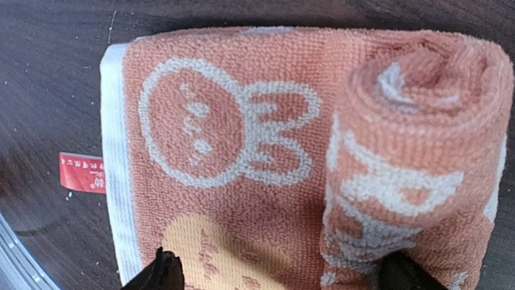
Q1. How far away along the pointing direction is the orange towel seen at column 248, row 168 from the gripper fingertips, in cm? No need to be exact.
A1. approx. 2 centimetres

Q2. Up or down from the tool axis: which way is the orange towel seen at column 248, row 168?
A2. up

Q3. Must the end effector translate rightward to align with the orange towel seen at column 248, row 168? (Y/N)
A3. N

